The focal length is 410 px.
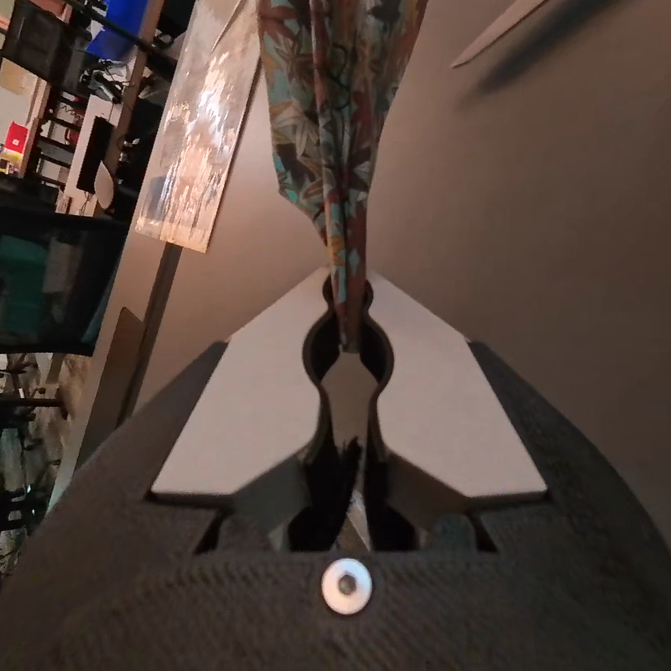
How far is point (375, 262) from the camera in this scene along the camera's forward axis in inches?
8.23

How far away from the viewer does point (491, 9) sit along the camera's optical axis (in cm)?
17.6

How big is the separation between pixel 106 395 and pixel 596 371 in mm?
502

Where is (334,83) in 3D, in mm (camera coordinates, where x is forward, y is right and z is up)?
(100, 0, 65)

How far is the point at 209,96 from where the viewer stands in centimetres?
40.8

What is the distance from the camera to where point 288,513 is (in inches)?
2.90

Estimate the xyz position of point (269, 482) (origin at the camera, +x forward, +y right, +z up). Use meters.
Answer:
(0.069, -0.010, -0.023)

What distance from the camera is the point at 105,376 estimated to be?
502 millimetres

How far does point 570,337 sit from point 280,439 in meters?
0.11

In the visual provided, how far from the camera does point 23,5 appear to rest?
9.110 feet

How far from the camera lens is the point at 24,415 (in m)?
4.67

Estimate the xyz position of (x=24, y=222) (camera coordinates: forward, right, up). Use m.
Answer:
(0.968, -0.719, 0.268)

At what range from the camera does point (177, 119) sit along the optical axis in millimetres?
471

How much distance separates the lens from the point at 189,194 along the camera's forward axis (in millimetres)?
406
